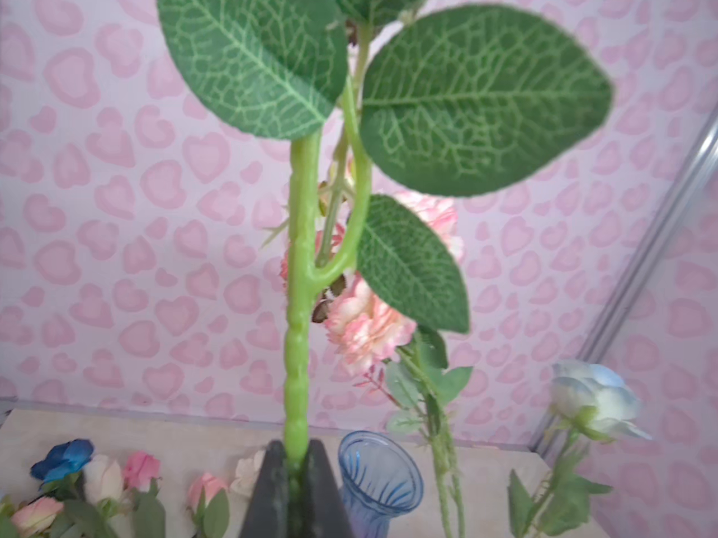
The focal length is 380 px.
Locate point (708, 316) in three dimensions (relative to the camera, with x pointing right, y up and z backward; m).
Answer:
(0.621, -0.076, -0.807)

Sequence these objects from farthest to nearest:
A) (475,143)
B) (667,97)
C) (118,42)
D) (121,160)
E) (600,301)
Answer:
(600,301)
(667,97)
(121,160)
(118,42)
(475,143)

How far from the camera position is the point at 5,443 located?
0.497 m

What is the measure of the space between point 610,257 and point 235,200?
0.779m

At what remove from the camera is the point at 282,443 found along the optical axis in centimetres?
9.1

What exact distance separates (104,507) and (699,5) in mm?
1175

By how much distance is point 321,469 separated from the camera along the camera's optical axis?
0.083 meters

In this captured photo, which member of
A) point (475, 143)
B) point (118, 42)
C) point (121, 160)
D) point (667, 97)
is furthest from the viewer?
point (667, 97)

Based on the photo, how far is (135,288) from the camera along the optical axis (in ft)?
1.902

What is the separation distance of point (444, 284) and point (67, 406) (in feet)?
2.519

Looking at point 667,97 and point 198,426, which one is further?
point 667,97

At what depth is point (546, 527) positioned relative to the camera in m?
0.391

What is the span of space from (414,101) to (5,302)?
0.729 metres

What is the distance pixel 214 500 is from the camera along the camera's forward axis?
0.520m

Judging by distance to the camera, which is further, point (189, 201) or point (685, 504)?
point (685, 504)

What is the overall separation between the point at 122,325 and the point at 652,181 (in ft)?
3.387

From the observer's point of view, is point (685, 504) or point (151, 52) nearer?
point (151, 52)

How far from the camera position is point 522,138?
6.7cm

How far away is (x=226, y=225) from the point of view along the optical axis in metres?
0.594

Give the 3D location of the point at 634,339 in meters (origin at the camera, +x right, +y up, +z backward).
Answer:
(0.564, -0.133, -0.907)

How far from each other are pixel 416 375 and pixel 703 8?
2.742 ft

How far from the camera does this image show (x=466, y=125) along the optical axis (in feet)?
0.228

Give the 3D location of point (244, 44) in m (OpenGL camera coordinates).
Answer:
(-0.021, 0.038, -0.063)
